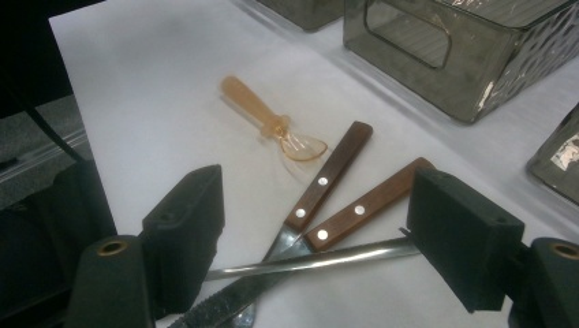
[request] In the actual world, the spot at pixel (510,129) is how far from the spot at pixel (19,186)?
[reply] They're about 1.428m apart.
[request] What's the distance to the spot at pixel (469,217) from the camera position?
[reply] That's 0.072m.
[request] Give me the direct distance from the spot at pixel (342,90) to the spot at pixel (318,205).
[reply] Just about 0.121m.
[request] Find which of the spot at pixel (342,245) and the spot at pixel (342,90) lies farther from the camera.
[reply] Looks like the spot at pixel (342,90).
